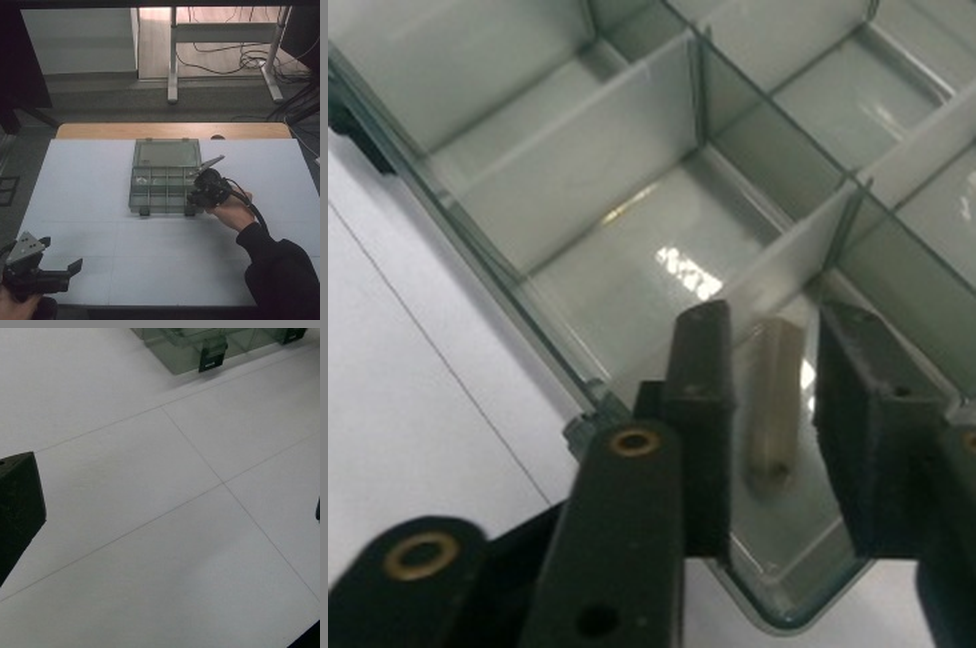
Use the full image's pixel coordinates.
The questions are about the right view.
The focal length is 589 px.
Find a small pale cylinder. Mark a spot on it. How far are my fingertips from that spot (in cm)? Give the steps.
Where the fingertips would meet: at (767, 357), depth ≈ 11.2 cm
Small pale cylinder: at (772, 406), depth ≈ 12.2 cm
Ahead = object depth − fingertip depth = 12.2 − 11.2 = 1.0 cm
Right of the fingertips ≈ 0.2 cm
Down from the fingertips ≈ 1.1 cm
Straight-line distance = √(ahead² + right² + down²) = √(1.0² + 0.2² + 1.1²) = 1.5 cm
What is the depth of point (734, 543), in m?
0.13
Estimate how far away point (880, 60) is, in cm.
16.8
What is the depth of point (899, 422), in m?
0.07
